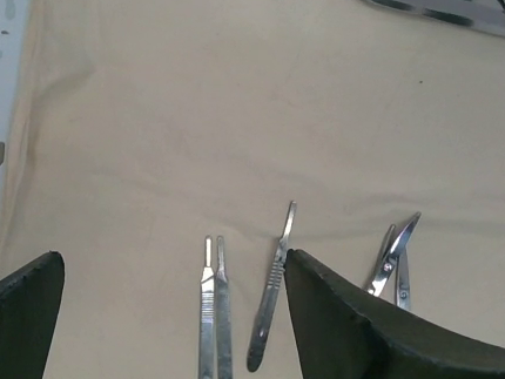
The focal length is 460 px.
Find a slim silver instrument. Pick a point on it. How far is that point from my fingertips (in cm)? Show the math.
Where the fingertips would meet: at (174, 256), depth ≈ 14.8 cm
Slim silver instrument: at (264, 317), depth ≈ 34.6 cm
Forward = object depth - fingertip depth = 34.6 - 14.8 = 19.8 cm
Right of the fingertips ≈ 5.7 cm
Down from the fingertips ≈ 7.9 cm
Total distance = sqrt(forward^2 + right^2 + down^2) = sqrt(19.8^2 + 5.7^2 + 7.9^2) = 22.1 cm
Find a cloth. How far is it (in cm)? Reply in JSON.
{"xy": [211, 82], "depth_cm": 32.8}
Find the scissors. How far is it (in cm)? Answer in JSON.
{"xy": [392, 256], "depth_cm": 34.6}
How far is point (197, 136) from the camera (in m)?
0.33
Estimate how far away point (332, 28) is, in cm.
32.9
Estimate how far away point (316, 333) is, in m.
0.11
